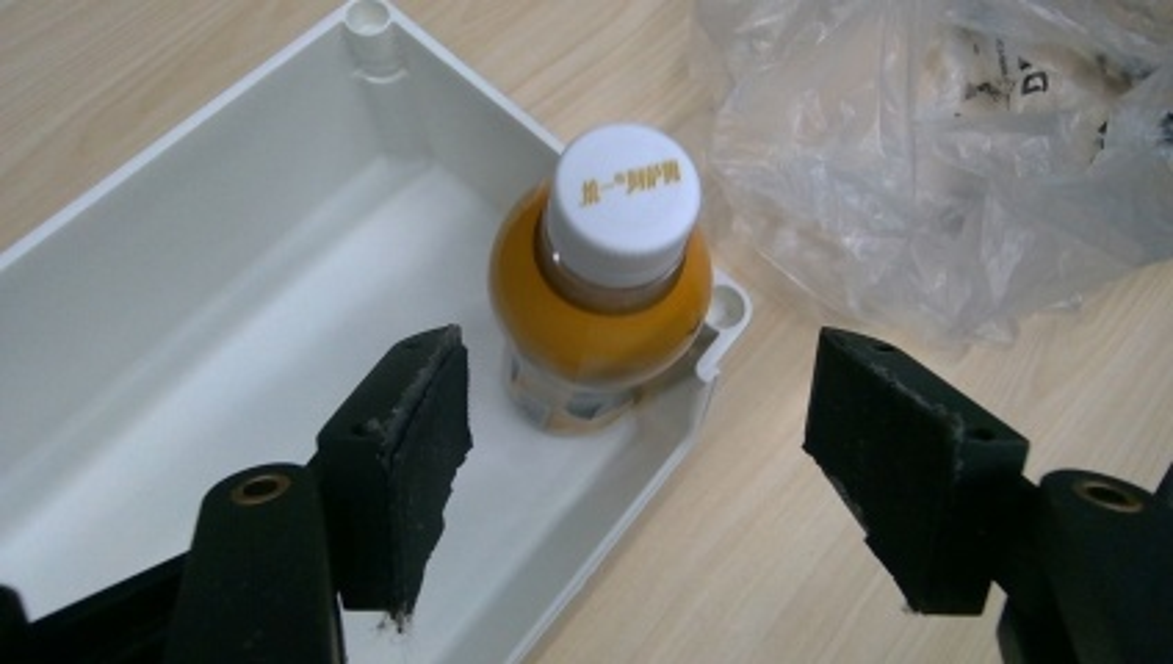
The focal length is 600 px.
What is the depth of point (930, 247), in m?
0.26
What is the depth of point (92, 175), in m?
0.28
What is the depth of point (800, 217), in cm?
26.3
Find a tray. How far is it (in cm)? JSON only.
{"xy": [214, 291], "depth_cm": 26.6}
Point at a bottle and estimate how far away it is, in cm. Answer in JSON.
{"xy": [601, 269], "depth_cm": 12.1}
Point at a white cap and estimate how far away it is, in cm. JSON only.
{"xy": [623, 192], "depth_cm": 11.6}
